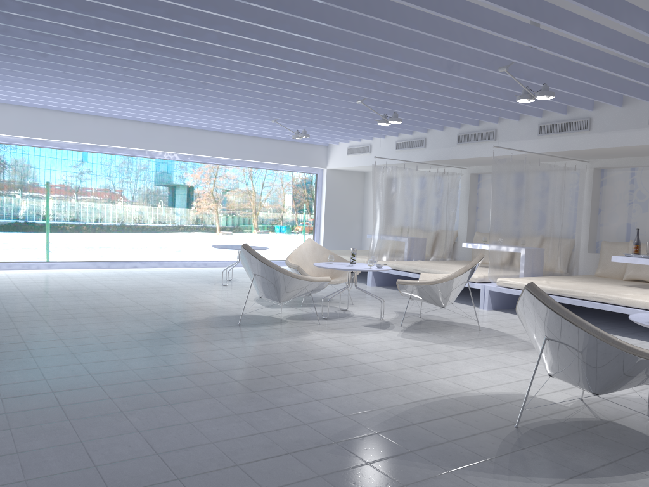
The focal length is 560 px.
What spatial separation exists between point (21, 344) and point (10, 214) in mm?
6746

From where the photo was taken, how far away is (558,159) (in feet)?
26.2

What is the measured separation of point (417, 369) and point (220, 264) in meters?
6.96

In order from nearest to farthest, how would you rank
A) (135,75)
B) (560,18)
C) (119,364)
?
(119,364), (560,18), (135,75)

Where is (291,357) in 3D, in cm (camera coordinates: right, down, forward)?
(-24, 83, 412)

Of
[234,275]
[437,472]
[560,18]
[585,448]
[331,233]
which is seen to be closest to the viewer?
[437,472]

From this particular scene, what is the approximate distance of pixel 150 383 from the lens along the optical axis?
3358 millimetres

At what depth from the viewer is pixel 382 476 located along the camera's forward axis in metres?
2.29

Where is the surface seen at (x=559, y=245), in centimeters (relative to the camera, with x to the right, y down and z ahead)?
(319, 3, 762)

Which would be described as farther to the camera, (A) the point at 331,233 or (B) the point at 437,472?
(A) the point at 331,233

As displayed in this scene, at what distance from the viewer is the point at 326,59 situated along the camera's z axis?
5.40 m

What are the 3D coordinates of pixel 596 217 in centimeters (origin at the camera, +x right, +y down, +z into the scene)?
(383, -37, 792)

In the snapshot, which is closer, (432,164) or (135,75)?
(135,75)

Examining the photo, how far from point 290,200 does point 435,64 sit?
8.04 meters

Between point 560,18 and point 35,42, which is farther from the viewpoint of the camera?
point 35,42

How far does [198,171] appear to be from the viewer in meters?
11.7

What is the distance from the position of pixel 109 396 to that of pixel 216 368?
0.79 m

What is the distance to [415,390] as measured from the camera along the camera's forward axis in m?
3.47

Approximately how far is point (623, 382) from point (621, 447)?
12.3 inches

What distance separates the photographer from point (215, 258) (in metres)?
12.1

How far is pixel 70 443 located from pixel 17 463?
244 millimetres

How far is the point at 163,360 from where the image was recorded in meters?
3.87

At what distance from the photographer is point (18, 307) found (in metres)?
5.53
